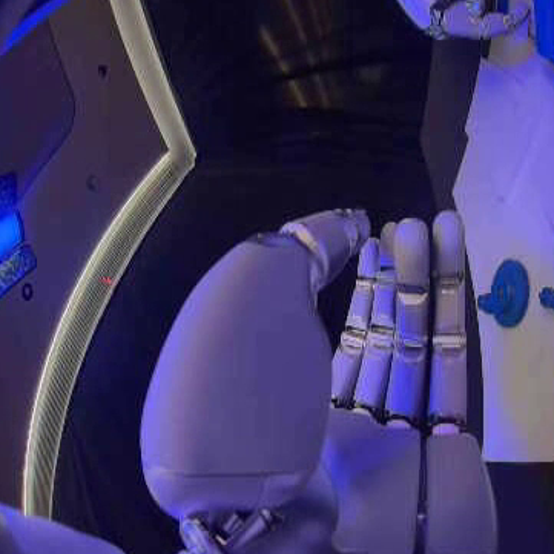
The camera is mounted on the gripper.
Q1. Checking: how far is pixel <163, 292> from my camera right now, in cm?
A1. ~102.2 cm.

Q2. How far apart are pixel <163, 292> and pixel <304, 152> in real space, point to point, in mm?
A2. ~980 mm.

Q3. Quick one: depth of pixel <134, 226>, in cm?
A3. ~120.8 cm.

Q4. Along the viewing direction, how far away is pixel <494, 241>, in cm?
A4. ~17.4 cm.

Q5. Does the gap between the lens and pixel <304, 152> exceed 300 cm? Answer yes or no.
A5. No.

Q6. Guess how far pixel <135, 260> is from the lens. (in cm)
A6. ~121.6 cm.

